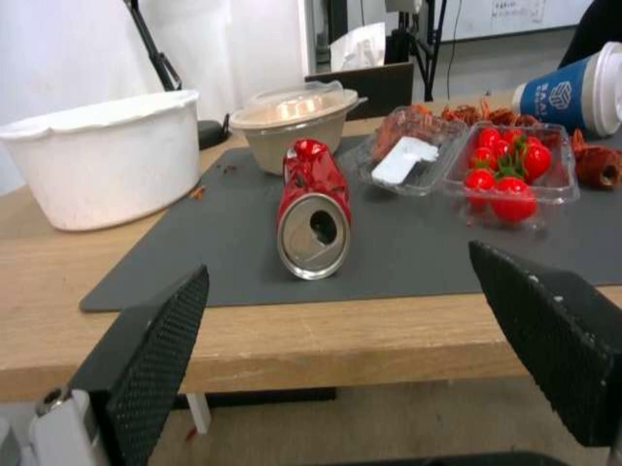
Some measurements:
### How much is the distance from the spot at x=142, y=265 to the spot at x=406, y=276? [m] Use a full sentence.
The spot at x=142, y=265 and the spot at x=406, y=276 sit about 0.232 m from each other.

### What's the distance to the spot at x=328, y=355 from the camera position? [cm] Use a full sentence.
The estimated depth of the spot at x=328, y=355 from the camera is 18.8 cm.

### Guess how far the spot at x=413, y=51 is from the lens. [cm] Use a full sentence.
The spot at x=413, y=51 lies at roughly 194.6 cm from the camera.

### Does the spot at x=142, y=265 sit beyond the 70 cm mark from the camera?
No

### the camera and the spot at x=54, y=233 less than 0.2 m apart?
No

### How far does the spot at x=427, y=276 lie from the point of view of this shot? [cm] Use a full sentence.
The camera sees the spot at x=427, y=276 at a depth of 23.1 cm.

